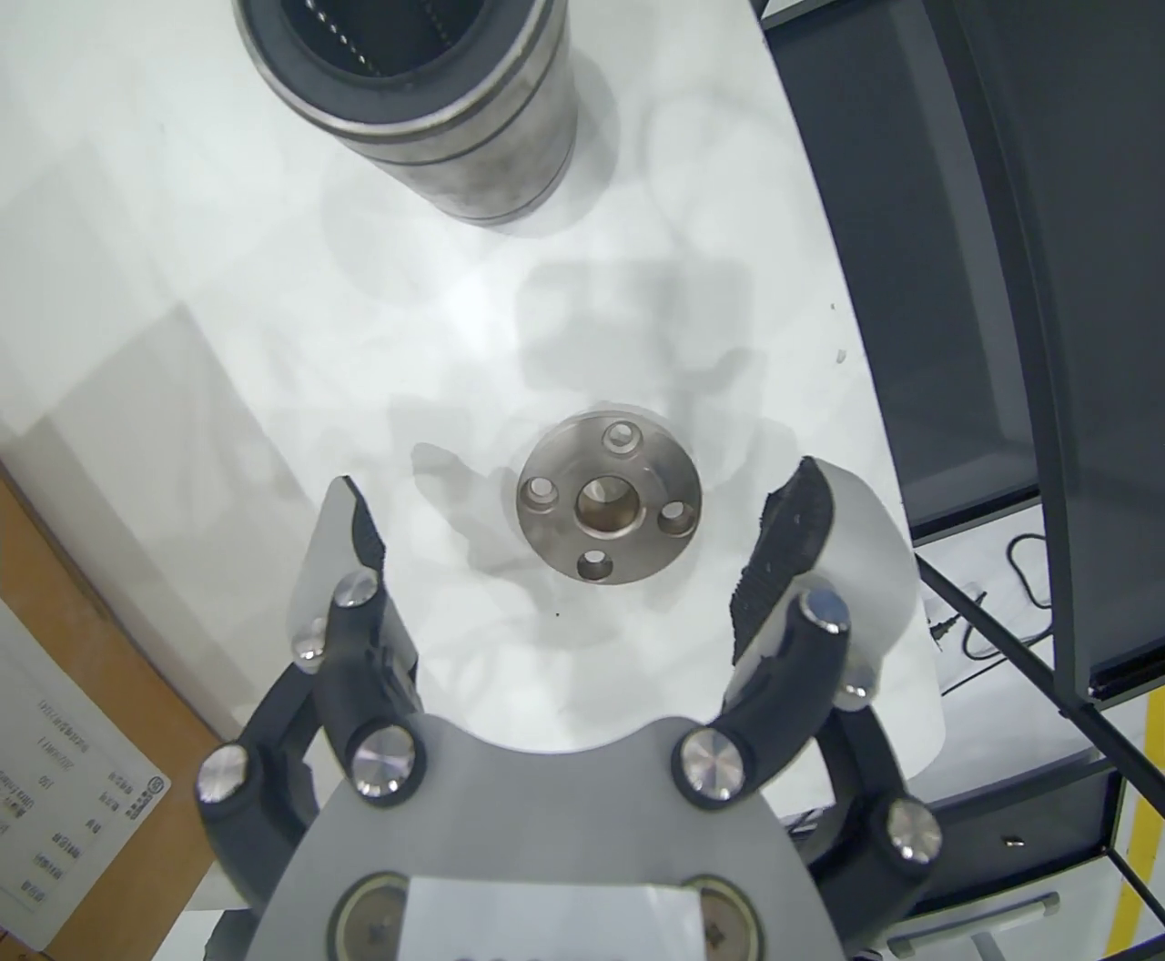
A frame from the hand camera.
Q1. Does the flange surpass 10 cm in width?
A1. no

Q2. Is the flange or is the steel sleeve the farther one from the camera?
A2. the flange

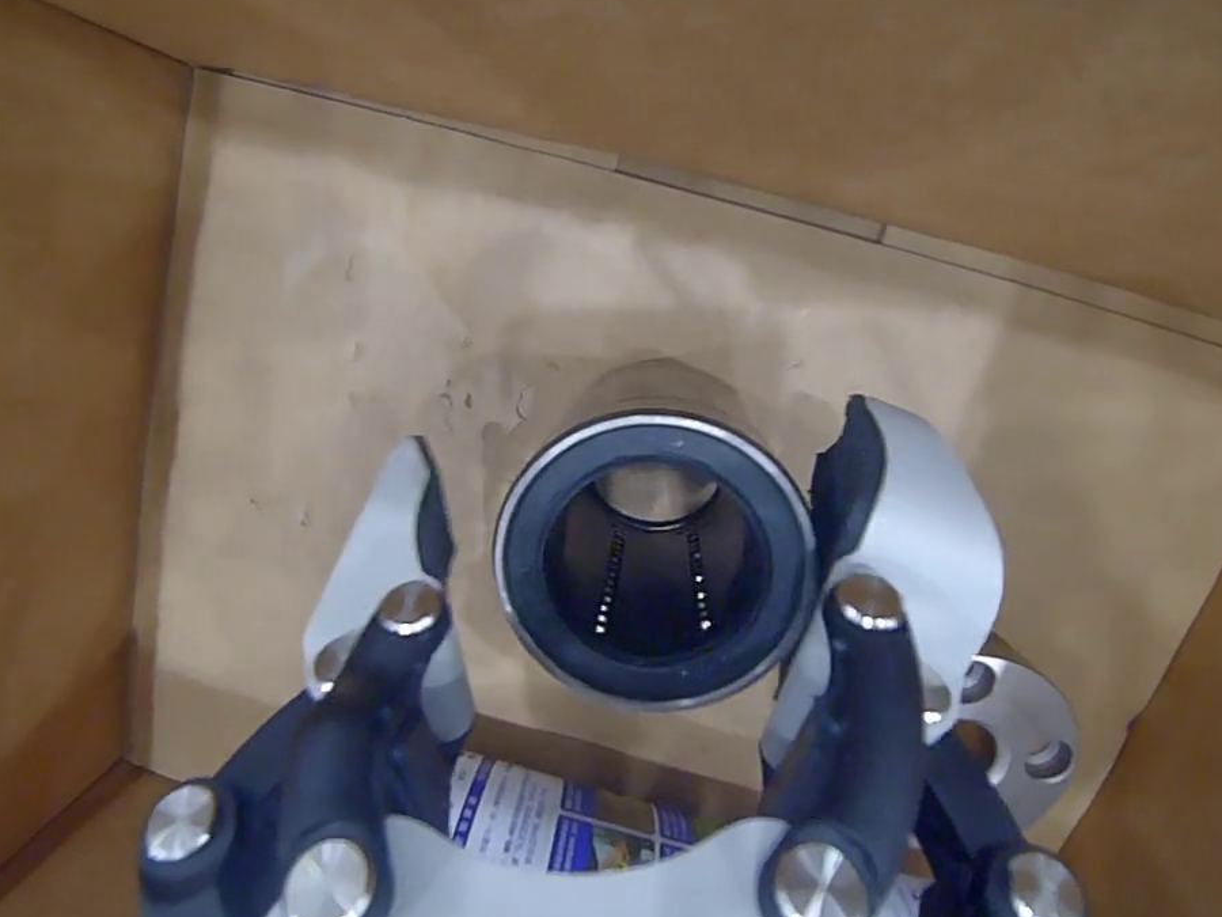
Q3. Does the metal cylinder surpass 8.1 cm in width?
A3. no

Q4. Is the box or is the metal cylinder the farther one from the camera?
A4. the metal cylinder

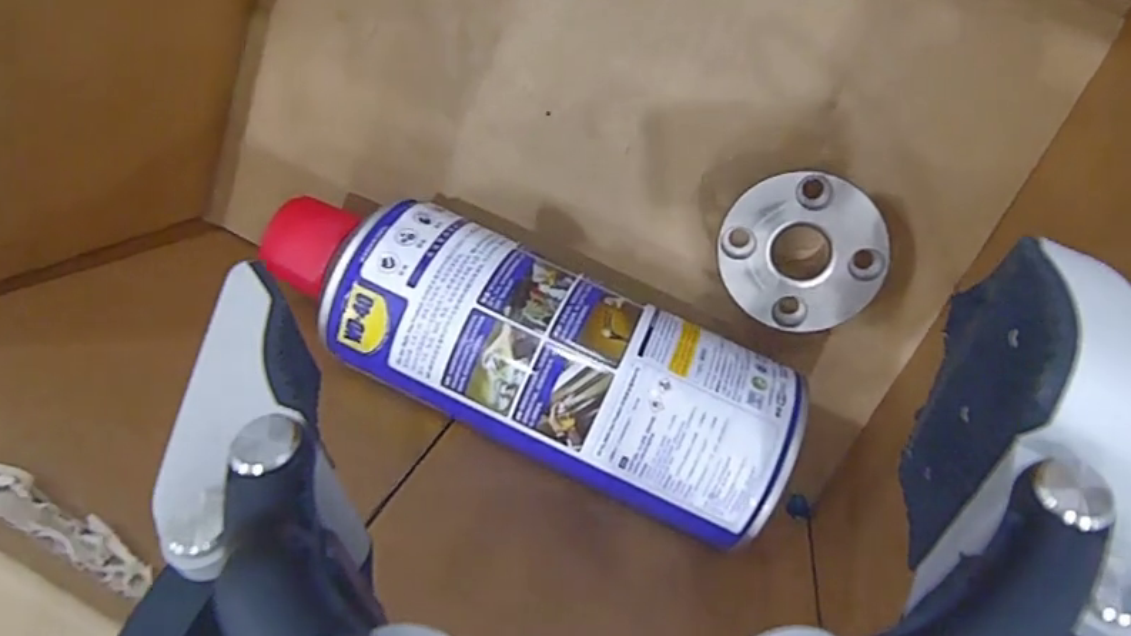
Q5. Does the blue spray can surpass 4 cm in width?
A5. yes

